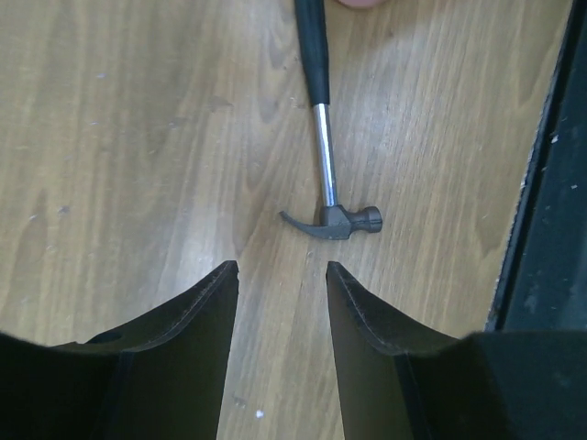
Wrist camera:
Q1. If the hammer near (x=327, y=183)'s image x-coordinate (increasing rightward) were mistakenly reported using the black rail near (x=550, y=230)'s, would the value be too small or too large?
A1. too large

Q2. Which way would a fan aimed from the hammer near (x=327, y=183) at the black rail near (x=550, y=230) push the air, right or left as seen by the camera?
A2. right

